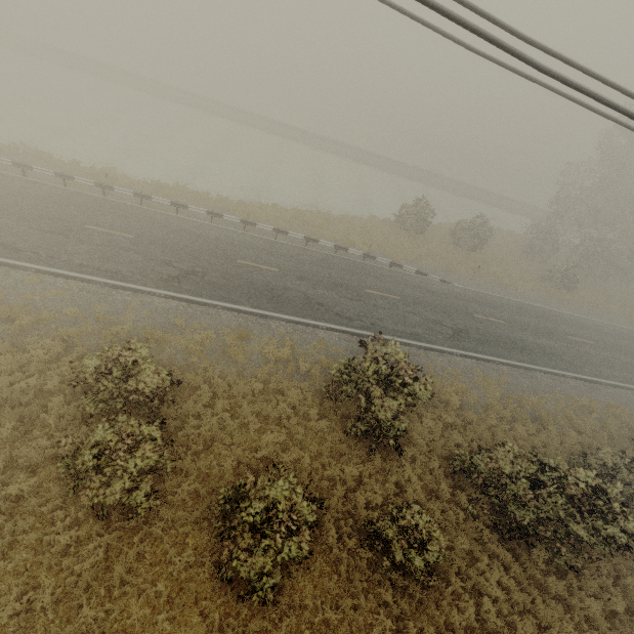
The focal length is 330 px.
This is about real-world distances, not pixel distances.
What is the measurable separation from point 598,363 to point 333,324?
1782cm

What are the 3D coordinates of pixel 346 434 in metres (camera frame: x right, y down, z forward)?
(1.01, 3.96, 11.06)

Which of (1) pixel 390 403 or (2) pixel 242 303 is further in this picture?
(2) pixel 242 303

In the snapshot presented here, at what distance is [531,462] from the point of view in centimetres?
1045

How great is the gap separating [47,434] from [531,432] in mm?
17899

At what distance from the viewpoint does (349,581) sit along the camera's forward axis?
8.67m

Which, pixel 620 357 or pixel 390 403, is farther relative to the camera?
pixel 620 357

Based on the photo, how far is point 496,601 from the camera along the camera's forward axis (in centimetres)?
930

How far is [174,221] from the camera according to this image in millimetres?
18975

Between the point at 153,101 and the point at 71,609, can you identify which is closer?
the point at 71,609

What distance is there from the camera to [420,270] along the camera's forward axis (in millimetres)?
22527

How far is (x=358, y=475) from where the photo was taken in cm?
1104

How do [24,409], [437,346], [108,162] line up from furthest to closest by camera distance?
[108,162], [437,346], [24,409]

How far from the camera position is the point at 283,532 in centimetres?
698

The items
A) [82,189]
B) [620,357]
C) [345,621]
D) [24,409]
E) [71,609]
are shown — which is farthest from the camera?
[620,357]

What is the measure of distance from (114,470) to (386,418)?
720 centimetres

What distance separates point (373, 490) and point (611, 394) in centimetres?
1722

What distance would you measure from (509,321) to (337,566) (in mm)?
18491

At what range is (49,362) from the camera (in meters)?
11.0
